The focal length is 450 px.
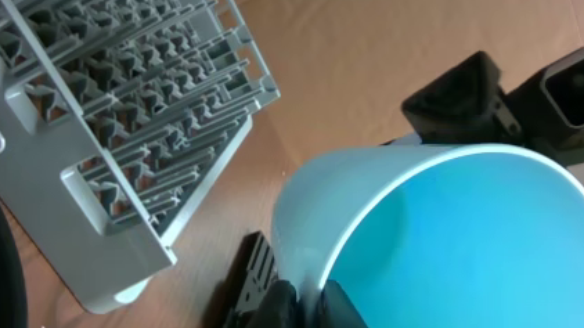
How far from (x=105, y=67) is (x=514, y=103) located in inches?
16.70

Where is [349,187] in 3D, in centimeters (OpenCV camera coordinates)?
(1.2, 0.5, 9.6)

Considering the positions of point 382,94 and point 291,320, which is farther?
point 382,94

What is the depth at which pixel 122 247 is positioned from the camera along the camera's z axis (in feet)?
1.22

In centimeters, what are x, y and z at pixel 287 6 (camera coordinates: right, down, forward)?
(-1.0, -32.5, 91.2)

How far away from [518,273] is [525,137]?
222mm

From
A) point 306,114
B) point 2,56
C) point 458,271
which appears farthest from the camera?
point 306,114

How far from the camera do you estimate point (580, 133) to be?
295 mm

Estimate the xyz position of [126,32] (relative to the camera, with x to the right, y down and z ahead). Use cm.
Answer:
(-17.8, -14.2, 48.3)

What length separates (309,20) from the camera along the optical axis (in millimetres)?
919

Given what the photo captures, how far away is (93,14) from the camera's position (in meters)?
0.53

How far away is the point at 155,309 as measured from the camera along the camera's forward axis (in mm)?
486

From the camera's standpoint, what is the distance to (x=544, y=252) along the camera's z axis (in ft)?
0.36

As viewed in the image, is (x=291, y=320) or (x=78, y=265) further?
(x=78, y=265)

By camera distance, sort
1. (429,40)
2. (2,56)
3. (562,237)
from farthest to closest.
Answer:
(429,40) → (2,56) → (562,237)

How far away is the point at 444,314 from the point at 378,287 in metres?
0.02

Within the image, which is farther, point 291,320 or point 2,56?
point 2,56

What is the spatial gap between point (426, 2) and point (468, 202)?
85.1cm

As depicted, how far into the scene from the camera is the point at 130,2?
0.61 m

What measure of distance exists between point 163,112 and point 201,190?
0.365 feet

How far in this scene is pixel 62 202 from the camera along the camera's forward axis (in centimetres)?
36.0

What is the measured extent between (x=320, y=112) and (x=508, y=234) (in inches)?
35.35

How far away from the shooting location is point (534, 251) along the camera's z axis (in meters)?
0.11
